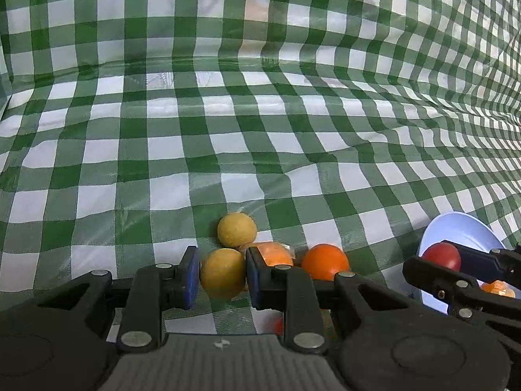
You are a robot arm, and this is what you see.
Input: left or right: which way does the red cherry tomato at pixel [443, 254] go to reach the small yellow fruit at pixel [235, 229]?
a. left
b. right
Output: a.
Input: Check this for me: is the small yellow fruit at pixel [235, 229] narrower than 0.04 m?
a. Yes
b. No
Output: a.
